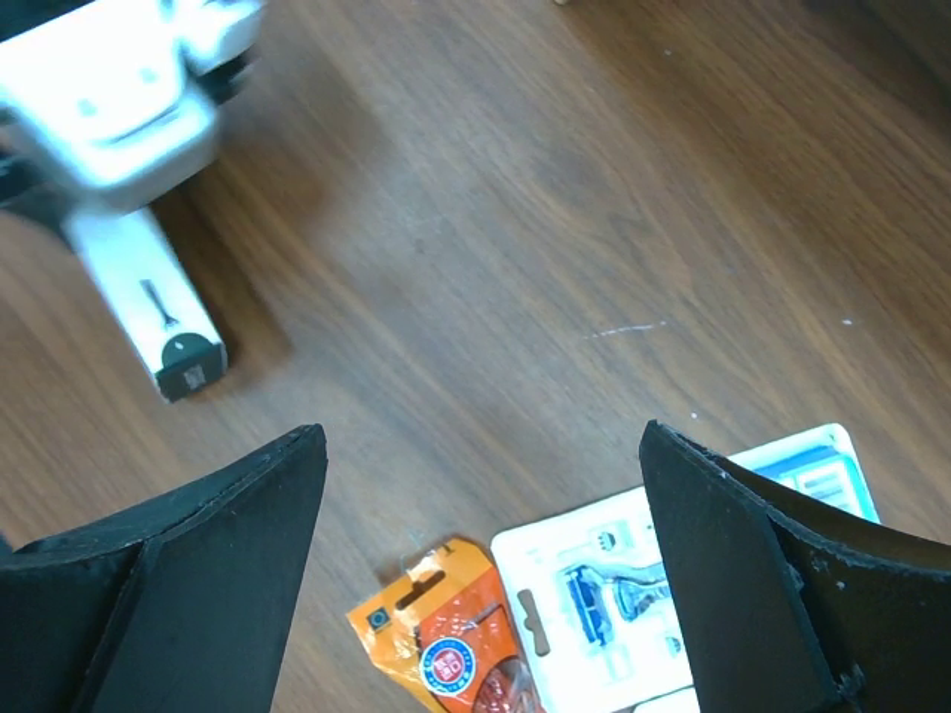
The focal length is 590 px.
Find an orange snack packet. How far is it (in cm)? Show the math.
Pixel: (437, 630)
Edge pixels: (399, 681), (507, 619)
Size in the image = sqrt((507 - 399)**2 + (681 - 619)**2) = 125 px
Actual size ~ 5.8 cm
Distance from the camera = focal length * actual size / size in the image = 590 * 5.8 / 125 = 27.4 cm
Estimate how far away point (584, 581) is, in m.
0.305
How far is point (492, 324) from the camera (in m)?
0.321
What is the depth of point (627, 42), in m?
0.330
